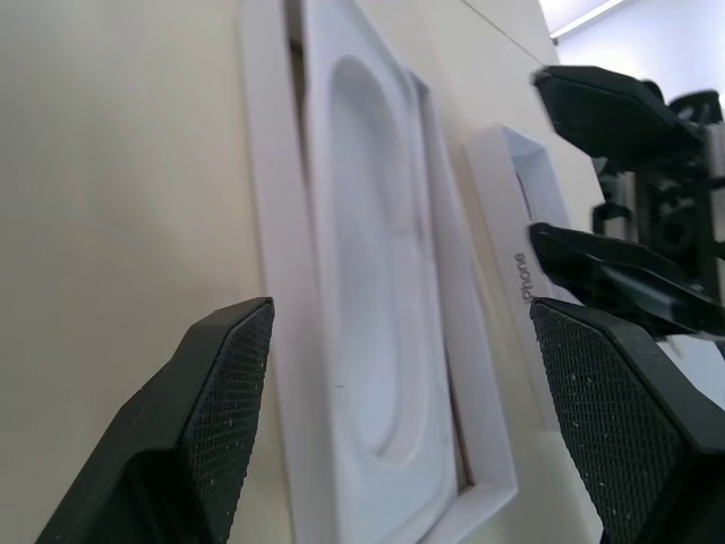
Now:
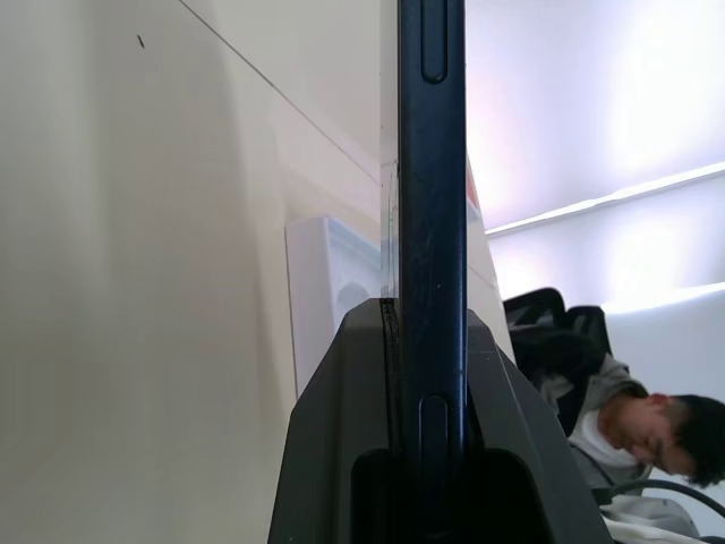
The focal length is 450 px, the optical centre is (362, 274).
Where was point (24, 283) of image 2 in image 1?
out of view
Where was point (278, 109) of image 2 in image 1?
out of view
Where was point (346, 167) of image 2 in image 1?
out of view
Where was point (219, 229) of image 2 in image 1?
out of view
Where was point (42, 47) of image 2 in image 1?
out of view
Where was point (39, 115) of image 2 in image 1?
out of view
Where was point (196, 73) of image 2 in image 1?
out of view
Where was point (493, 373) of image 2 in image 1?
on the gripper
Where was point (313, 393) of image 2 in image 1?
on the gripper
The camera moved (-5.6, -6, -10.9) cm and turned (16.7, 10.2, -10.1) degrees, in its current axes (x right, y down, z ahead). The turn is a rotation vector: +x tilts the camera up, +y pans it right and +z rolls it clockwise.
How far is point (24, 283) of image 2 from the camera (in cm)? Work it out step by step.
In image 1: out of view, so can't triangulate
Depth by eye ≈ 9.9 cm
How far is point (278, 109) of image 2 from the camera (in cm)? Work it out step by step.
In image 1: out of view, so can't triangulate
Depth by eye ≈ 23.6 cm
